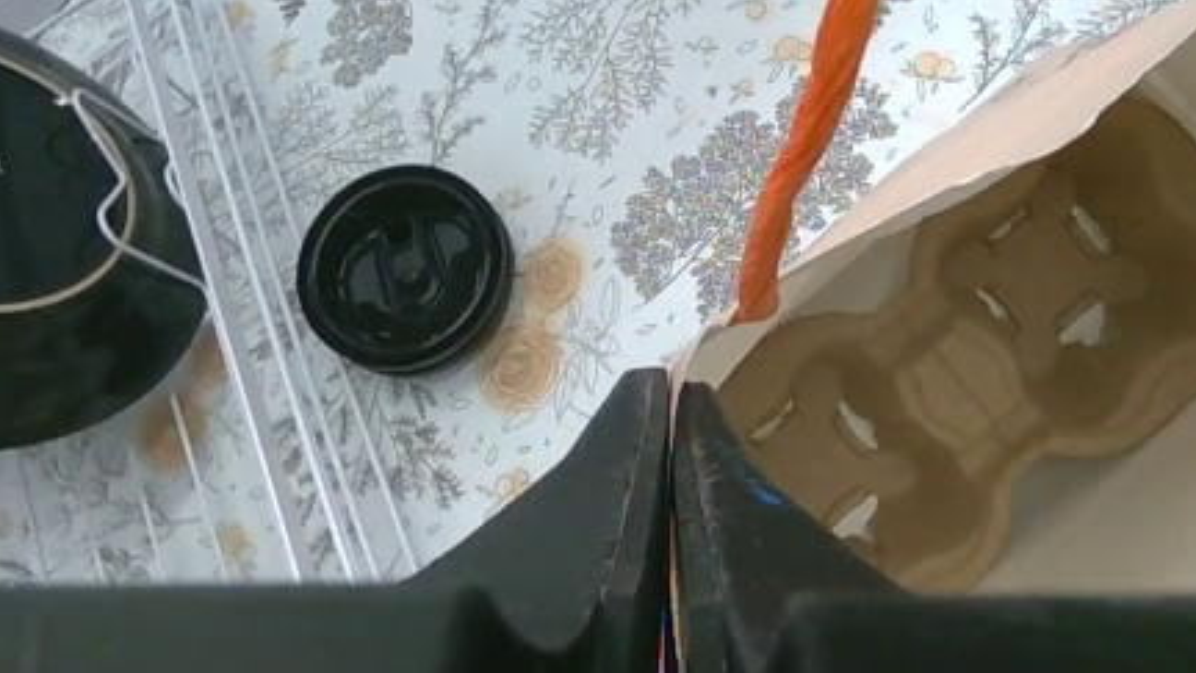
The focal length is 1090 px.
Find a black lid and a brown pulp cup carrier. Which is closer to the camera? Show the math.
Black lid: pixel (408, 258), depth ≈ 47.2 cm
Brown pulp cup carrier: pixel (1072, 303), depth ≈ 37.2 cm
Compare the depths: 37.2 < 47.2
Closer to the camera: brown pulp cup carrier
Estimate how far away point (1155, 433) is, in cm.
35.7
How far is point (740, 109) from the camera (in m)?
0.467
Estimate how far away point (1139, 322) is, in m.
0.365
